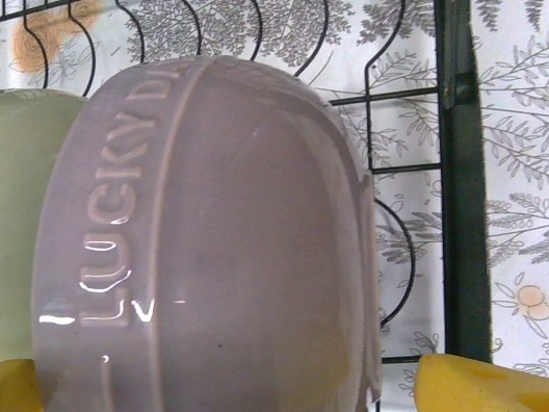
### Moving left or right — which one takes the gripper away from the dish rack at (455, 232)?
left

### Gripper fingertips to the lavender bowl at (220, 242), straight line: at most 90 mm? Return a boolean.
true

